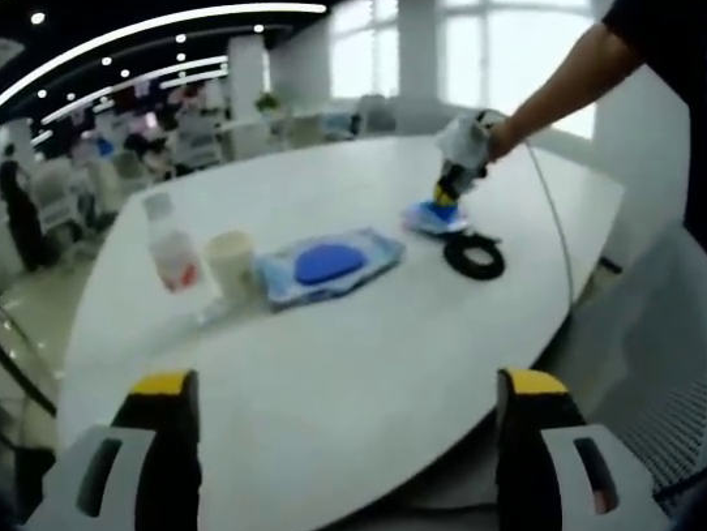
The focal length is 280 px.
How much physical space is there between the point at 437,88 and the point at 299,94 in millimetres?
3281

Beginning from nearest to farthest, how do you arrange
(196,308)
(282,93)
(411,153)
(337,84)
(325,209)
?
(196,308) < (325,209) < (411,153) < (337,84) < (282,93)

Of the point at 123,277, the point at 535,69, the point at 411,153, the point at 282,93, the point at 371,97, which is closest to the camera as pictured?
the point at 123,277

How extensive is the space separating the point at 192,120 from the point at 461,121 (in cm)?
315.6

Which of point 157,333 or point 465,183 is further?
point 465,183

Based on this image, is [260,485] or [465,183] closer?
[260,485]

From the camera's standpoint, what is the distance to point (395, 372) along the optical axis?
268 mm

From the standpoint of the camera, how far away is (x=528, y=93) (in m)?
1.756

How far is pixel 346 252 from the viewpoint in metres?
0.433

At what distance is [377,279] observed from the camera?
0.394 m

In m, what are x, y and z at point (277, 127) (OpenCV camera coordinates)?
(-0.876, -1.600, 2.851)

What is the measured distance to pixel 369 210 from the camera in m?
0.590

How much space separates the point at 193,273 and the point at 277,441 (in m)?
0.203

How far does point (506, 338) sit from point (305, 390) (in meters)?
0.239

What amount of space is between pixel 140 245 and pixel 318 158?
28.76 inches

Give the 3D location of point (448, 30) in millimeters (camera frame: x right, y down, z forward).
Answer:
(1042, -2487, 2039)

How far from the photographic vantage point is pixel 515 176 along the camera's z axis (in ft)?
2.846

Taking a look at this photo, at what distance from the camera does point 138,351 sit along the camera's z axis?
267mm

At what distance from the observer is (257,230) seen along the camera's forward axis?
52.7 centimetres

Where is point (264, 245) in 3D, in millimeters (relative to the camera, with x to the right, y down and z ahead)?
(-159, -34, 476)

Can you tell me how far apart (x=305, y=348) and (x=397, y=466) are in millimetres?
160

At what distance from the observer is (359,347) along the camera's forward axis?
0.971 feet
